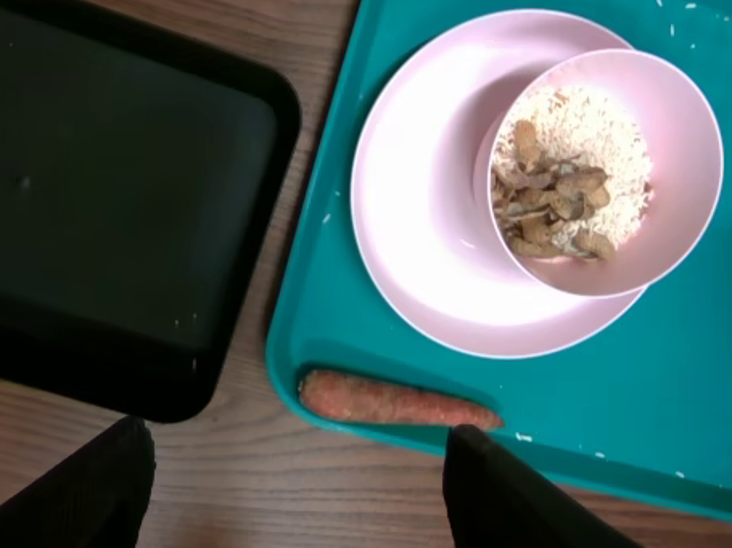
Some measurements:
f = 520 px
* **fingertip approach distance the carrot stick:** 6.2 in
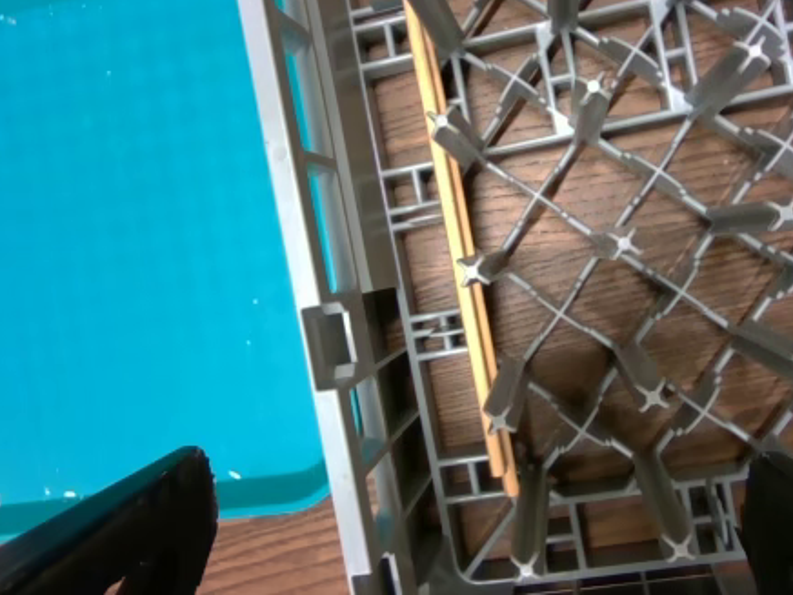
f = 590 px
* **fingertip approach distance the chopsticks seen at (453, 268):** 7.2 in
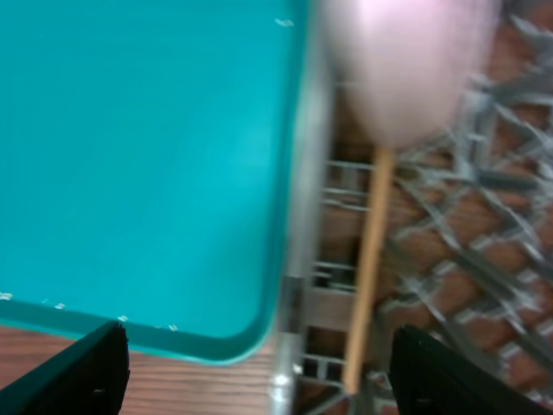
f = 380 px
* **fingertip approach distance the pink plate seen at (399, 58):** 1.6 in
